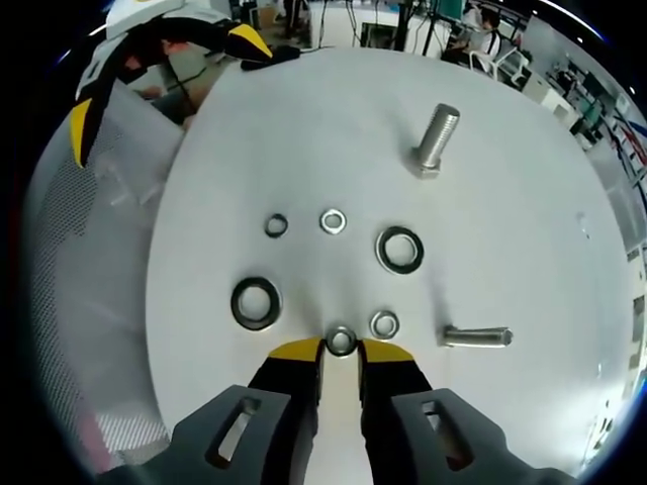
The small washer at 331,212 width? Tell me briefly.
The estimated width of the small washer at 331,212 is 0.7 inches.
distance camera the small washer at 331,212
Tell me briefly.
The small washer at 331,212 sits 6.0 inches from the camera.
